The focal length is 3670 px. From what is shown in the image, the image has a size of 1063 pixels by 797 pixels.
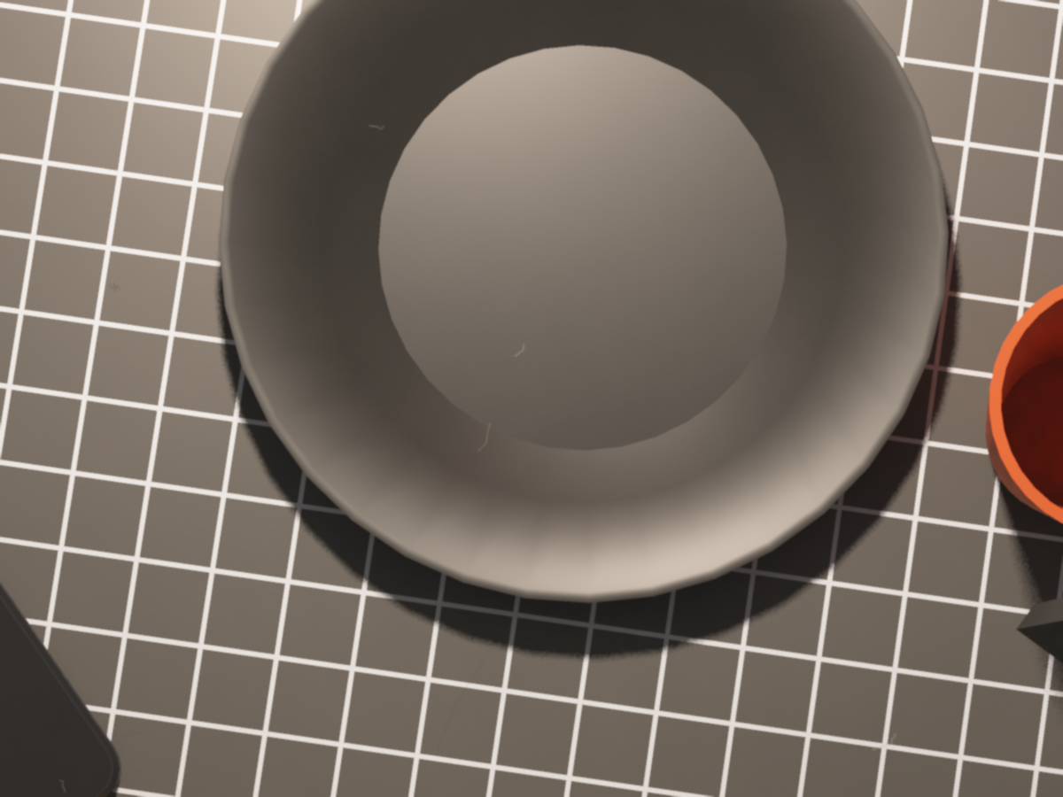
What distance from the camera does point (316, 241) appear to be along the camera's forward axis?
3.364ft

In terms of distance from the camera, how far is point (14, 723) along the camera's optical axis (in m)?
1.02

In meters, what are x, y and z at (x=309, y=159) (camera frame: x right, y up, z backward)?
(-0.062, 0.067, -1.025)

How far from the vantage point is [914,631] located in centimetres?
102.7

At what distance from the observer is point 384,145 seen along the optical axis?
103.3 centimetres

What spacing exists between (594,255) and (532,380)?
1.55 inches

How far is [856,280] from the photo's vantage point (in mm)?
1023

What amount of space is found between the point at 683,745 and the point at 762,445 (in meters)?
0.09

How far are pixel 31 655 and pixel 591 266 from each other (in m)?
0.19

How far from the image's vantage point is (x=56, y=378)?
3.390 feet

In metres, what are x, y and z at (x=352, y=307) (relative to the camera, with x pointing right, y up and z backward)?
(-0.050, 0.025, -1.027)

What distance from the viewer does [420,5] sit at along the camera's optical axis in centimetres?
102.8

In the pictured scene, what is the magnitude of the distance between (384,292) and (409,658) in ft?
0.34

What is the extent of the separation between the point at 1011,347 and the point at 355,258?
19.5 centimetres

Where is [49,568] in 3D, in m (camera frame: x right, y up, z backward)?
(-0.135, -0.048, -1.028)

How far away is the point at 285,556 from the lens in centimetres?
102.9

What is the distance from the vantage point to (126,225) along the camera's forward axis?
103.7 cm

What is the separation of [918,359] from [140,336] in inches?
8.59
